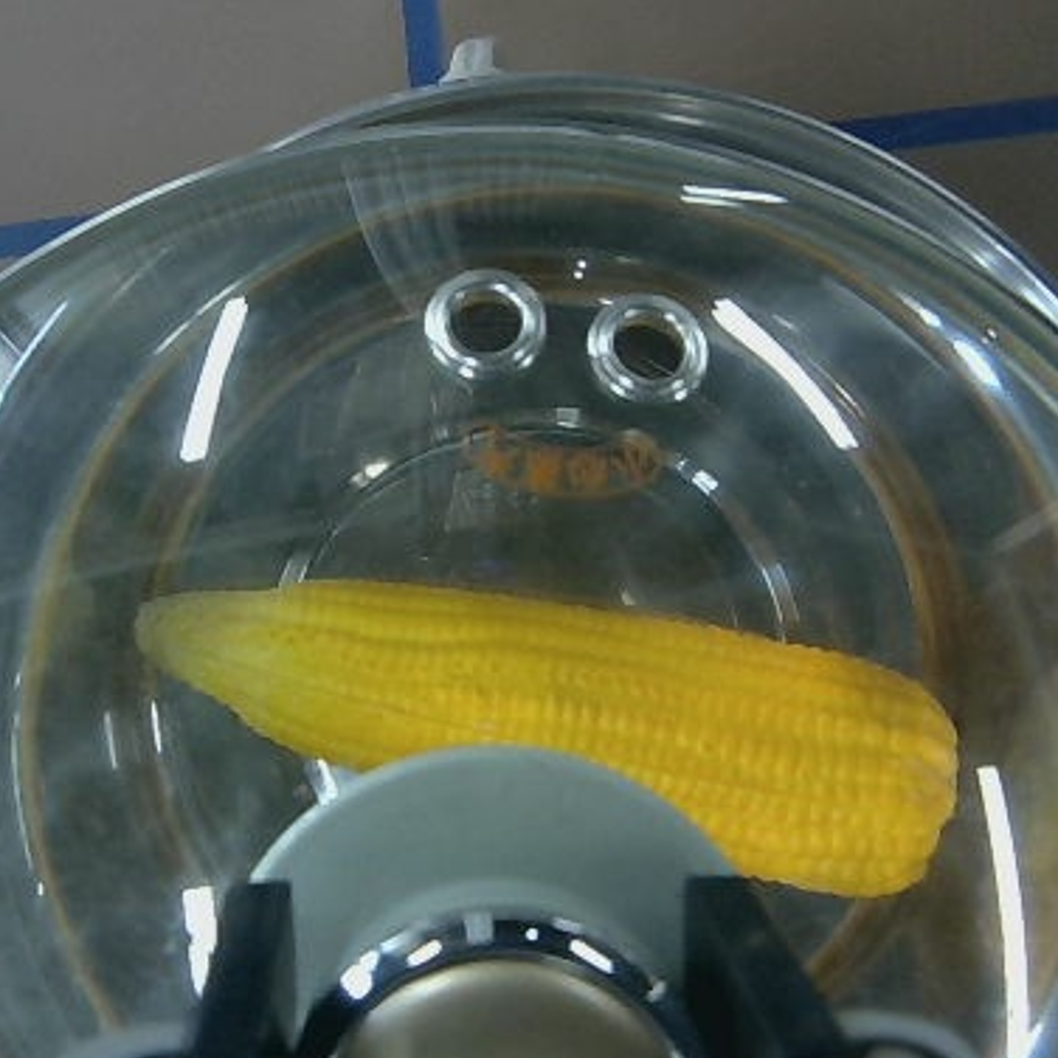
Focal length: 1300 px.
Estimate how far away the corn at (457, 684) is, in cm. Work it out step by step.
True span ≈ 16.9 cm
Endpoints: (142, 610), (953, 801)
Span in pixels = √((953 - 142)² + (801 - 610)²) = 833 px
Distance = focal length · true span / span in pixels = 1300 · 16.9 / 833 = 26.4 cm
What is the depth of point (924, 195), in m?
0.208
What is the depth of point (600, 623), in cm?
27.8
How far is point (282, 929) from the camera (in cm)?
14.3
